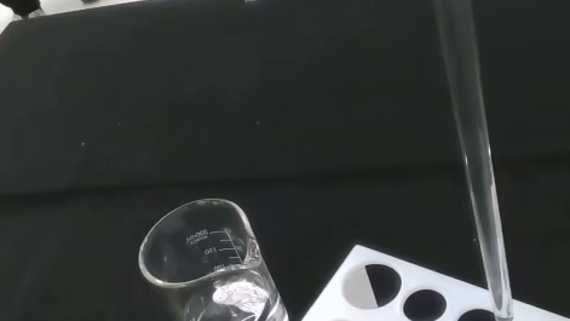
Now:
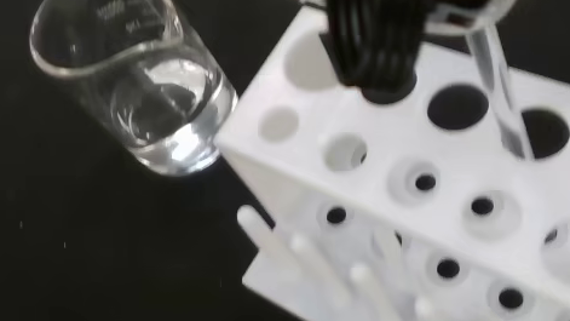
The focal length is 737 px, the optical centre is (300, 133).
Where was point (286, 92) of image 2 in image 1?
[344, 308]
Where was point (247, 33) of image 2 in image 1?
[295, 262]
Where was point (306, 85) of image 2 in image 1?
[360, 304]
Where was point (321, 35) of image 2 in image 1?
[370, 266]
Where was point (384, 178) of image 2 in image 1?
out of view
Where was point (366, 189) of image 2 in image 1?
out of view
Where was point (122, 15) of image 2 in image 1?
[204, 242]
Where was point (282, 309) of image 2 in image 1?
out of view
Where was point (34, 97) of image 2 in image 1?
[109, 307]
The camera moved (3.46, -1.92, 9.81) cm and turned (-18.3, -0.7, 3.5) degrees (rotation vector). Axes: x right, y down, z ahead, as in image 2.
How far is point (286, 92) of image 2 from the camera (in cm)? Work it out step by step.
Same point in image 1: (344, 308)
Lens distortion: small
Corrected for the turn = (344, 308) rotated by (18.3, 0.7, -3.5) degrees = (355, 66)
Parallax in x = 355 - 286 = 69 px
Pixels from centre = 355 - 300 = 55 px
Depth = (focal length * move right - pixels from centre * move ahead) / parallax = (737 * 3.46 - 55 * 9.81) / 69 = (2550.02 - 539.55) / 69 = 2010.47 / 69 = 29.1 cm
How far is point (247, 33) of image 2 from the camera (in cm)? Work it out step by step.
Same point in image 1: (295, 262)
Lens distortion: small
Corrected for the turn = (295, 262) rotated by (18.3, 0.7, -3.5) degrees = (305, 24)
Parallax in x = 305 - 247 = 58 px
Pixels from centre = 305 - 300 = 5 px
Depth = (focal length * move right - pixels from centre * move ahead) / parallax = (737 * 3.46 - 5 * 9.81) / 58 = (2550.02 - 49.05) / 58 = 2500.97 / 58 = 43.1 cm
